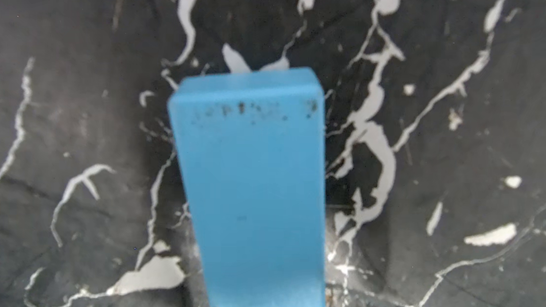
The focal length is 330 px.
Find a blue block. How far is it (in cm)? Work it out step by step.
Pixel: (252, 210)
Endpoints: (196, 244), (324, 219)
Span in the image = √((324 - 196)² + (244 - 219)²) = 130 px
Real span ≈ 2.7 cm
Distance from the camera = focal length × real span / span in the image = 330 × 2.7 / 130 = 6.9 cm
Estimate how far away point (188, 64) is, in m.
0.068
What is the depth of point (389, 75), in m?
0.072
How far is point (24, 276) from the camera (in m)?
0.088
